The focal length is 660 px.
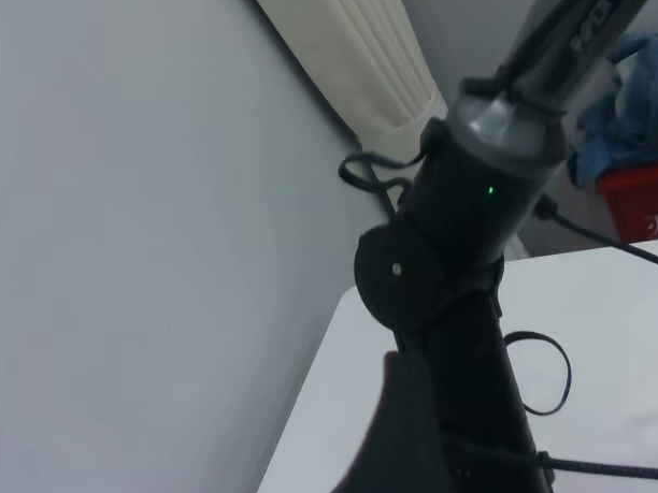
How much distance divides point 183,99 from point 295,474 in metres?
0.453

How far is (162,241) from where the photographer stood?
2.431 feet

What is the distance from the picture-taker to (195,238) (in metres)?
0.785

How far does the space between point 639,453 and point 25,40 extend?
66.1 cm

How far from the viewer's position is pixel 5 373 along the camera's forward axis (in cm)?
57.4

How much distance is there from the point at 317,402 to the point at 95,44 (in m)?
0.460

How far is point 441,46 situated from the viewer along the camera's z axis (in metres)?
1.162

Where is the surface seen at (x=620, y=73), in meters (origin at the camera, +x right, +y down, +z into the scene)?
(0.463, -0.275, 1.055)

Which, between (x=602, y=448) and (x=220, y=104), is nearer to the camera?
(x=602, y=448)

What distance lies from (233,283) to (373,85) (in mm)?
394

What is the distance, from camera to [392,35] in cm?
100.4

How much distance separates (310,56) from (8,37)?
0.488 m

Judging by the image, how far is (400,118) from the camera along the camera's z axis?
3.492 feet

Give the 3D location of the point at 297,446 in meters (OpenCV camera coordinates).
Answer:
(-0.035, 0.225, 0.738)

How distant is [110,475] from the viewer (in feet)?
2.134

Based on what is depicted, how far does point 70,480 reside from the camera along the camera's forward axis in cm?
61.4

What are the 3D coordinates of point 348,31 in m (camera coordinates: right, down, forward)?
(0.029, -0.309, 0.953)

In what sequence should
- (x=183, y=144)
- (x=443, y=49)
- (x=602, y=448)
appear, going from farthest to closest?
(x=443, y=49) → (x=183, y=144) → (x=602, y=448)

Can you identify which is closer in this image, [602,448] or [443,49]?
[602,448]

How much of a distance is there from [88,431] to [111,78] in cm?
36.2

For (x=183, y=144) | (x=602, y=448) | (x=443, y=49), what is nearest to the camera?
(x=602, y=448)

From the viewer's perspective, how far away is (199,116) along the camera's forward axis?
2.680 feet
